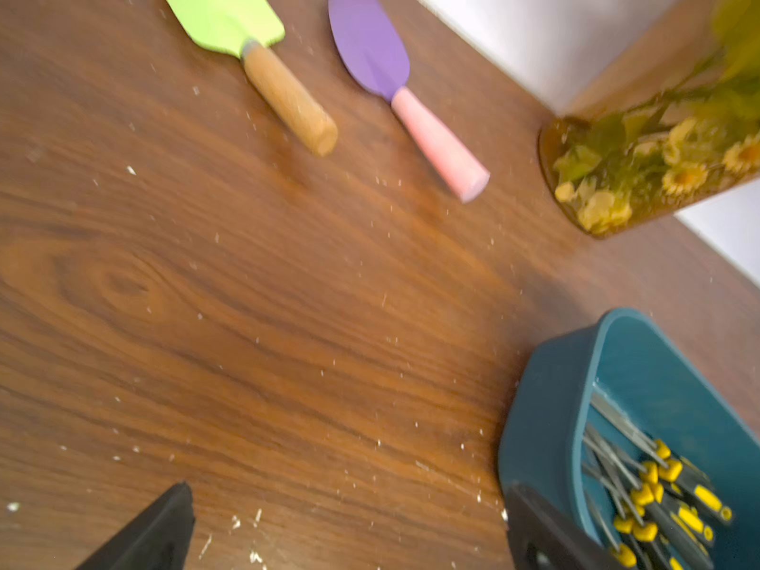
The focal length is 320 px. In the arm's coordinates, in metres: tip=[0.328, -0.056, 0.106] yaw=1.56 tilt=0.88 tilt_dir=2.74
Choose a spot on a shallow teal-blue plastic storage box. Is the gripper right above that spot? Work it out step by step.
Shallow teal-blue plastic storage box: at (621, 355)
Where the gripper would land: (275, 461)
Error right in the picture ~ 0.268 m
Error up in the picture ~ 0.068 m
Picture right, in the arm's axes = (cos(yaw), sin(yaw)) = (cos(1.56), sin(1.56)) = (0.011, 1.000)
Picture up, in the arm's axes = (-sin(yaw), cos(yaw)) = (-1.000, 0.011)
Move = error right * picture right + error up * picture up = 0.268 * (0.011, 1.000) + 0.068 * (-1.000, 0.011) = (-0.065, 0.269) m
New position = tip + move = (0.328, -0.056) + (-0.065, 0.269) = (0.263, 0.213) m
Distance to move = sqrt((-0.065)**2 + 0.269**2) = 0.277 m
Lined up (within 0.02 m)? 0.277 >= 0.02, so no
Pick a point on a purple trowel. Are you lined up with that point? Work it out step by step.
Purple trowel: at (371, 48)
Where the gripper would land: (275, 461)
Error right in the picture ~ 0.057 m
Error up in the picture ~ 0.305 m
Picture right, in the arm's axes = (cos(yaw), sin(yaw)) = (cos(1.56), sin(1.56)) = (0.011, 1.000)
Picture up, in the arm's axes = (-sin(yaw), cos(yaw)) = (-1.000, 0.011)
Move = error right * picture right + error up * picture up = 0.057 * (0.011, 1.000) + 0.305 * (-1.000, 0.011) = (-0.304, 0.060) m
New position = tip + move = (0.328, -0.056) + (-0.304, 0.060) = (0.024, 0.004) m
Distance to move = sqrt((-0.304)**2 + 0.060**2) = 0.310 m
Lined up (within 0.02 m)? 0.310 >= 0.02, so no
